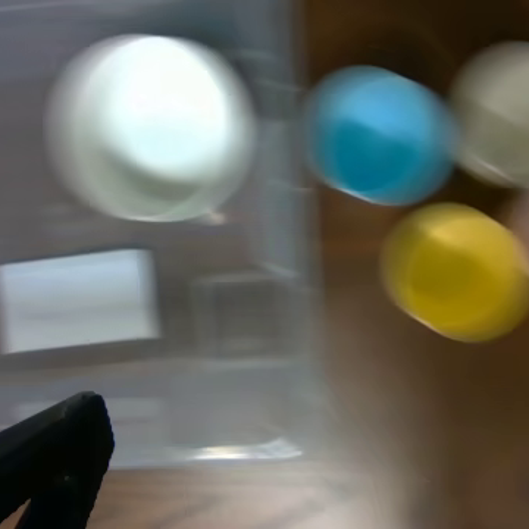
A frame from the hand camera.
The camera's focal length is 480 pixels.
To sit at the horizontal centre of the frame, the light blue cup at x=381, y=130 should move left.
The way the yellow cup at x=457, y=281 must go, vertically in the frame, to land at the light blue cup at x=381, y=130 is up.
